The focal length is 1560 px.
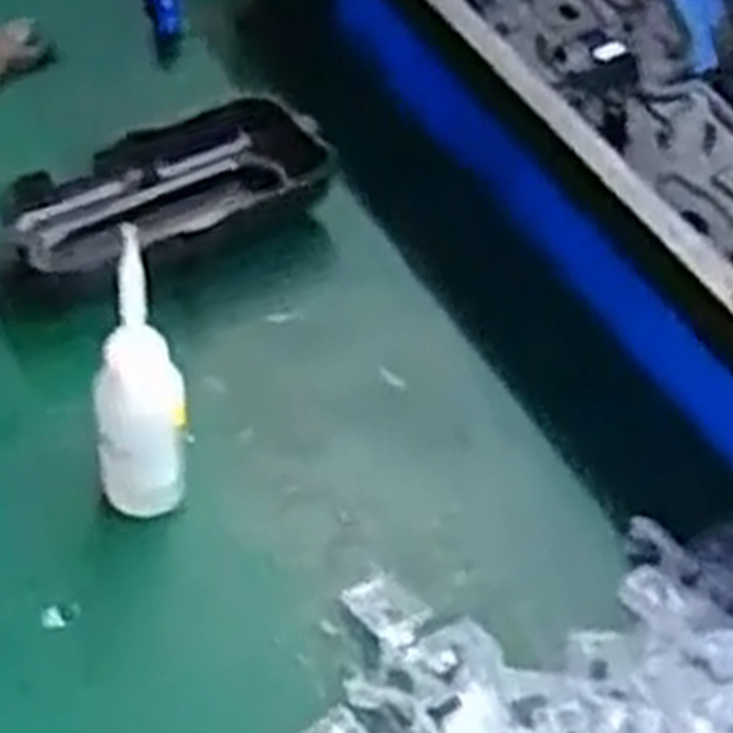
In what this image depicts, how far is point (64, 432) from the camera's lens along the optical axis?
489 mm

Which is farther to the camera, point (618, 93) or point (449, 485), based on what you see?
point (618, 93)

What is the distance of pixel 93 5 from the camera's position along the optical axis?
62.2cm

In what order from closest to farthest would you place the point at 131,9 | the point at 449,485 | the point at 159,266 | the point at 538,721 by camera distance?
the point at 538,721 < the point at 449,485 < the point at 159,266 < the point at 131,9

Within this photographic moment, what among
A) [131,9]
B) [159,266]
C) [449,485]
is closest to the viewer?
[449,485]

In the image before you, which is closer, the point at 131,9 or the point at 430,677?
the point at 430,677

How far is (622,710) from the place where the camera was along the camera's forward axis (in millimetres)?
411

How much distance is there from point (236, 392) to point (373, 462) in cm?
5.7

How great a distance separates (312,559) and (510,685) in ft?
0.217

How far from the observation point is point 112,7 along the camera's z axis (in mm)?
621

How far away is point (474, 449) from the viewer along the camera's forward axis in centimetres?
47.6

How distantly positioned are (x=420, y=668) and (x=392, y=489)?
6.3 centimetres

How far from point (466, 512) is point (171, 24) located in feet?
0.830

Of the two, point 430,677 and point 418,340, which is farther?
point 418,340

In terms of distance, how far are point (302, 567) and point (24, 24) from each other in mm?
275

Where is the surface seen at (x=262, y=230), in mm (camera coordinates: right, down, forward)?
(-35, -46, 526)

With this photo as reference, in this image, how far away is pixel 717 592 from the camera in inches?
17.32

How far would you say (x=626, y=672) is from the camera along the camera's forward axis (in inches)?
16.51

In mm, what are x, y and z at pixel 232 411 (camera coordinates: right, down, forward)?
(-42, 14, 495)

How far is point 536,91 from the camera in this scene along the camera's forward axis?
0.483 metres

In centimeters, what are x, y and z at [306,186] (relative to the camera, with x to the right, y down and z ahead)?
(-2.0, -6.1, 52.5)

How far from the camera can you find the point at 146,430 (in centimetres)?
43.4

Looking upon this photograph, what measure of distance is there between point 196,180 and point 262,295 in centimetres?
5.1
